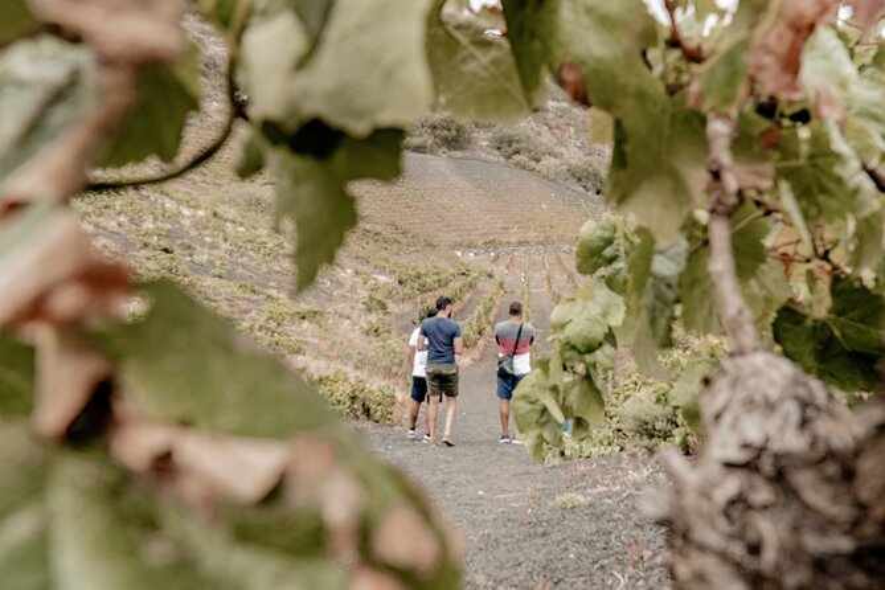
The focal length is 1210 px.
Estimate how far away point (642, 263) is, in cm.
128.8
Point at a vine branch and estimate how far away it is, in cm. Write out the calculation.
Position in the image: (722, 236)
Opposite edges: (715, 114), (738, 352)
Span in pixels = sqrt((738 - 715)**2 + (352 - 114)**2) = 239 px
Real span ~ 22.0 cm
Distance = focal length * real span / span in pixels = 1210 * 22.0 / 239 = 111.4 cm
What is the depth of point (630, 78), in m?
1.15
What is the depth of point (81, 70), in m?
1.01
